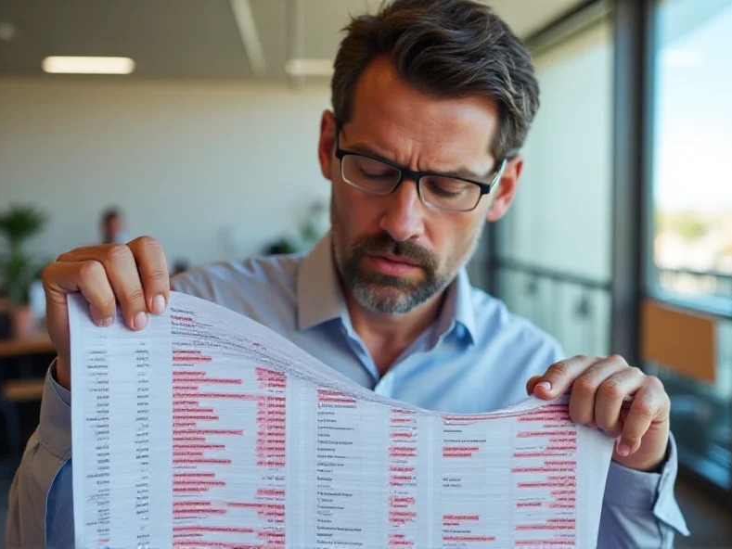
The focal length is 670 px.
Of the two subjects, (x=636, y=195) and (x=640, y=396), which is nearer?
(x=640, y=396)

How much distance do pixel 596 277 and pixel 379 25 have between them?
4571mm

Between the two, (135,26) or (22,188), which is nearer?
(135,26)

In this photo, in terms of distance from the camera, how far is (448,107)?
1105mm

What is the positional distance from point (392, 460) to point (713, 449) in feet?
12.6

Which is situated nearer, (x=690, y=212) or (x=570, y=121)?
(x=690, y=212)

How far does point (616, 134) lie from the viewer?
455 cm

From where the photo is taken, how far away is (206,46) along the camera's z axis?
6.88 metres

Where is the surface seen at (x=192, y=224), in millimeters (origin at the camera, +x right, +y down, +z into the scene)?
(-2449, -701, 9435)

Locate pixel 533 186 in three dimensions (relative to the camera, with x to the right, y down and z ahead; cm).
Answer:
(174, -91, 693)

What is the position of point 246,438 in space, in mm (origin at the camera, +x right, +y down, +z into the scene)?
(-157, 214, 874)

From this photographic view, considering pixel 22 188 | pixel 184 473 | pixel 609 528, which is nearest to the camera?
pixel 184 473

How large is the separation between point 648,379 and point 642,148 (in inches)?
158

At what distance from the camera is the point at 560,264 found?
20.2 feet

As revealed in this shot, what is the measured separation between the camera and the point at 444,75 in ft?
3.56

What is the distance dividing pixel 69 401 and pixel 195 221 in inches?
347

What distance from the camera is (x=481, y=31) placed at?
1.15 m

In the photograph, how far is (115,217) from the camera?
6.95 m

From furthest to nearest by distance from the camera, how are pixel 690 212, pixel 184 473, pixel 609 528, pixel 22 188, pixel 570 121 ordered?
1. pixel 22 188
2. pixel 570 121
3. pixel 690 212
4. pixel 609 528
5. pixel 184 473

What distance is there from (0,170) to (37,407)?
554 centimetres

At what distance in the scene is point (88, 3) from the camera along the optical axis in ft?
17.3

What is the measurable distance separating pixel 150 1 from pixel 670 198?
407cm

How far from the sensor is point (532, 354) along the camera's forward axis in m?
1.32
